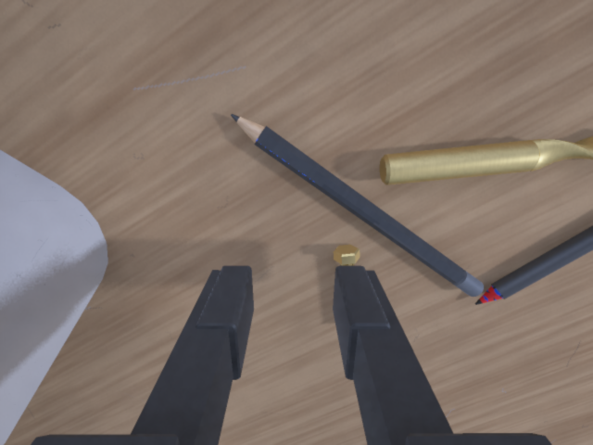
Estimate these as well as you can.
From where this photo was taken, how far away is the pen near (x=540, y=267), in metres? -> 0.117 metres
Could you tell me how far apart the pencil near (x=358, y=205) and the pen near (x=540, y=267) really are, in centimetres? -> 8.2 centimetres
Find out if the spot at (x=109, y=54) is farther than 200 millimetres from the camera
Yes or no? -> no
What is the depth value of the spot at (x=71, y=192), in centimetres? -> 11.2 centimetres
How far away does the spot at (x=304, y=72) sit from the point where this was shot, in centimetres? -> 9.7 centimetres
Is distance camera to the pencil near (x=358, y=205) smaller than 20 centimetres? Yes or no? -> yes
